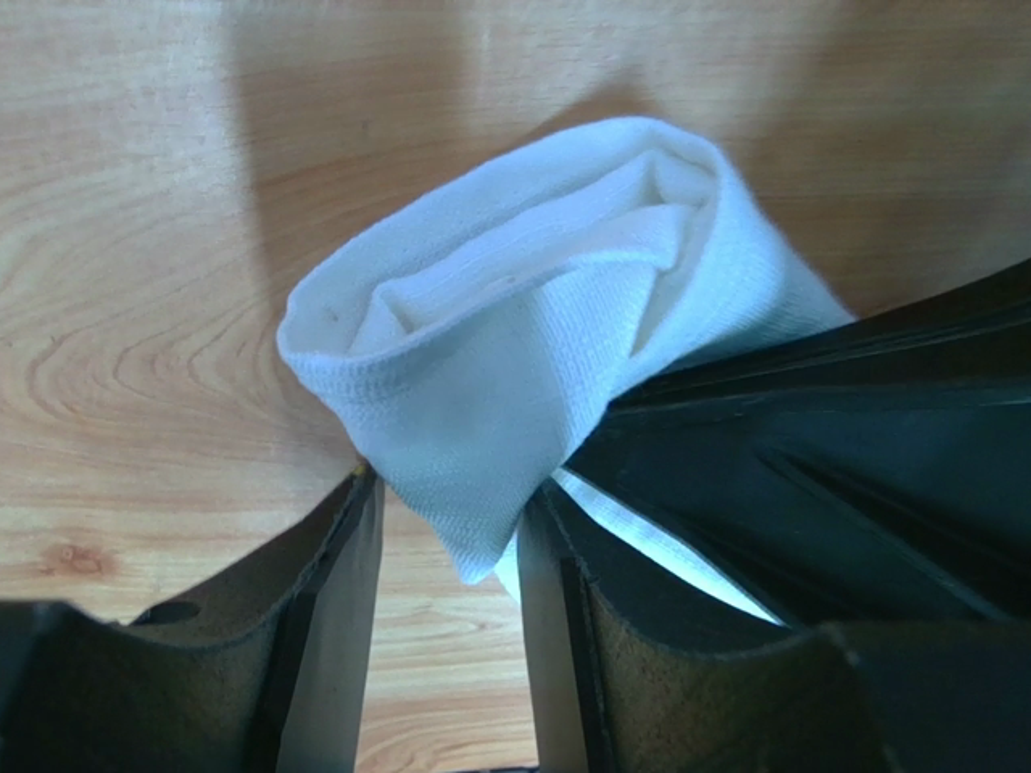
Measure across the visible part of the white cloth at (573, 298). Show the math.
Actual span ≈ 7.5 cm
Edges: (359, 449), (741, 181)
Span in the image = √((741 − 359)² + (449 − 181)²) = 467 px
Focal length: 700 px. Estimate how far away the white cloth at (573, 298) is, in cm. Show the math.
Distance = focal length × actual span ÷ span in the image = 700 × 7.5 ÷ 467 = 11.2 cm
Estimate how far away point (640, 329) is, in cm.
11.3
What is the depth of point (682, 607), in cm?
7.7
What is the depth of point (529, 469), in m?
0.122
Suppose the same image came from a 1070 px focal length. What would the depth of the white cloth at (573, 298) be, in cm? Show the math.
Distance = focal length × actual span ÷ span in the image = 1070 × 7.5 ÷ 467 = 17.2 cm
